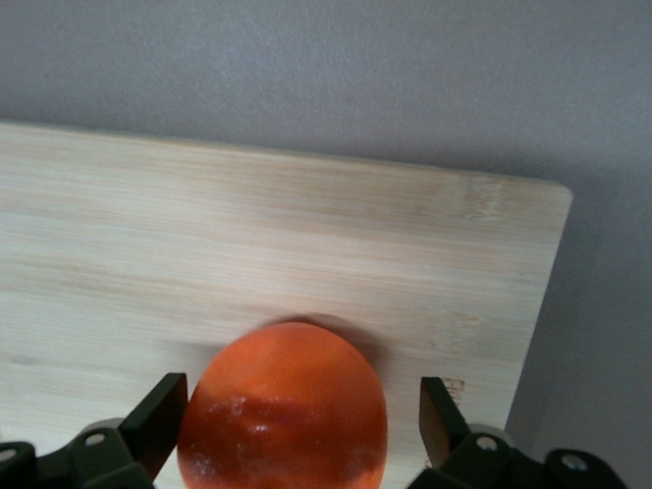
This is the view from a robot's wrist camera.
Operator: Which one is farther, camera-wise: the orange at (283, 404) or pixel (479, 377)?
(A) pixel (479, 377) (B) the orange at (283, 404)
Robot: A
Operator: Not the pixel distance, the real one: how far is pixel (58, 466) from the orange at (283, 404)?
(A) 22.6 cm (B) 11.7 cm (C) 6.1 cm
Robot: C
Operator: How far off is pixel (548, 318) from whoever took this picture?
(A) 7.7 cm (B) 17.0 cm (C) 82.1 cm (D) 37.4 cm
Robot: B
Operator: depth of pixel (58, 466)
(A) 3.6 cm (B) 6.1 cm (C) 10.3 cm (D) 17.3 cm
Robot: C
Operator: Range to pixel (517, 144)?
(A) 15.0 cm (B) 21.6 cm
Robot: A
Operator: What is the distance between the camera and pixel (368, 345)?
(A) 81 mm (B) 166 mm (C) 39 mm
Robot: B
